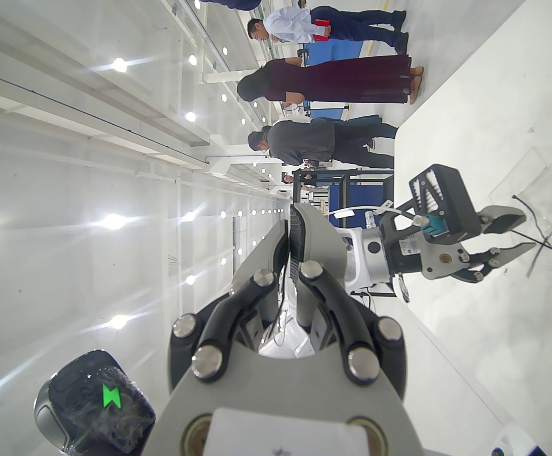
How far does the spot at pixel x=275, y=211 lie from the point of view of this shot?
I'd say 6.35 m.
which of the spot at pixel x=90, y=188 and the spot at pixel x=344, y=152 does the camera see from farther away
Probably the spot at pixel x=90, y=188.
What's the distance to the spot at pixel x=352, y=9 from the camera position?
2.70 m.
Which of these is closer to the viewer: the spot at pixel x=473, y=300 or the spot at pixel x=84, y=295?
Looks like the spot at pixel x=473, y=300.
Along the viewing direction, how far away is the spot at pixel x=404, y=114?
Its depth is about 2.00 m.
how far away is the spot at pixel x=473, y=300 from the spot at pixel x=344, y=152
It's about 1.72 m.
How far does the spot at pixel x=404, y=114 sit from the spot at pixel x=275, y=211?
~4.56 m
